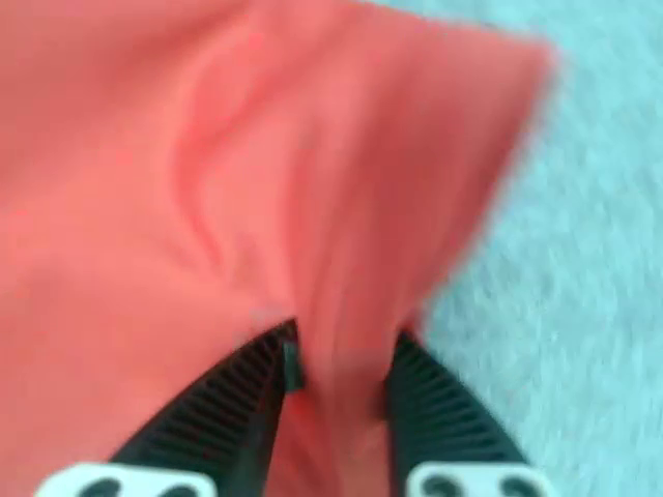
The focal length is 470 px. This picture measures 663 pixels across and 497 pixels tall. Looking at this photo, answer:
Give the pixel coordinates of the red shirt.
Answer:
[206, 206]

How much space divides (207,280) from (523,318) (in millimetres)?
131

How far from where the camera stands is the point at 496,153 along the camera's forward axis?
16.1 centimetres

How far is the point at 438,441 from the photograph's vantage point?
8.6 centimetres

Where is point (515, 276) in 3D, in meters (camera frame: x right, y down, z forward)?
(0.070, 0.011, 0.190)

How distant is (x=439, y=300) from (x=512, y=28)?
9.8cm

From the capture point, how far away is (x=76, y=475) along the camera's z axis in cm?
7.0

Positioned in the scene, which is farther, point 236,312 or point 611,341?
point 611,341

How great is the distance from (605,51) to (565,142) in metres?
0.037

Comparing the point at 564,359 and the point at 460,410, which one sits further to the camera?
the point at 564,359

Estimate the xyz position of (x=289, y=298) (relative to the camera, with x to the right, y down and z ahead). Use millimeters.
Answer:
(-16, 16, 146)

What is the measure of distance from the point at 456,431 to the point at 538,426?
156 mm

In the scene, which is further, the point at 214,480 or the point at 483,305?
the point at 483,305

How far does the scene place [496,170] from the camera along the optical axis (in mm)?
162

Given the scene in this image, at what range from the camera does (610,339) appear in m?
0.224

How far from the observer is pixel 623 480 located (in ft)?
0.841

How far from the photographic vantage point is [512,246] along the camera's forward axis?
0.185m

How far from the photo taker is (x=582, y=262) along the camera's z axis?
20.3 cm
